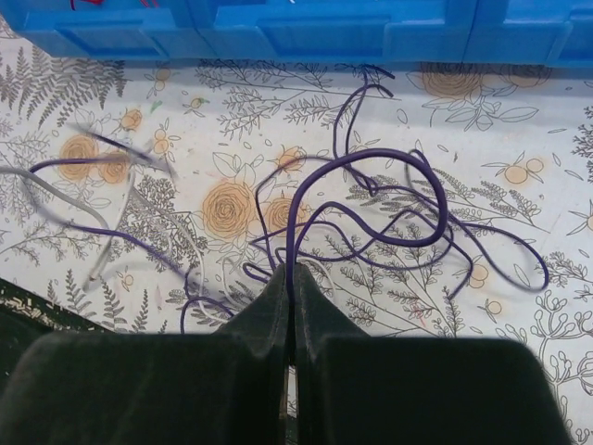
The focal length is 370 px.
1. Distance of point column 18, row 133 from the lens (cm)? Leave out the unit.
32.0
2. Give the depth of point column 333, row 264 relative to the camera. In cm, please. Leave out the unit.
22.6
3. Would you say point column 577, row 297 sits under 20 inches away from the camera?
Yes.
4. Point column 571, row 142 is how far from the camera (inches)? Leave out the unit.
7.9
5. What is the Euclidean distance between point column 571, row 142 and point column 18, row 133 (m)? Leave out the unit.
0.420
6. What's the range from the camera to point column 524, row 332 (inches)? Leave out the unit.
7.6
